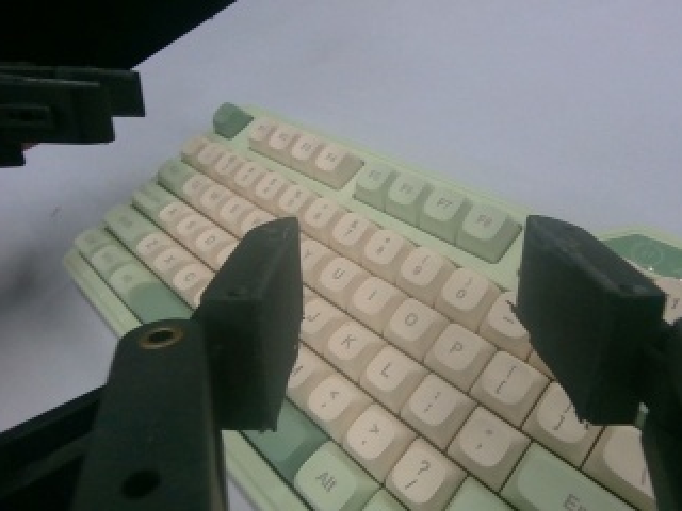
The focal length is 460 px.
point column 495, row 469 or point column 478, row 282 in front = point column 495, row 469
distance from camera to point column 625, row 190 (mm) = 204
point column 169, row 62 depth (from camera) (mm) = 453
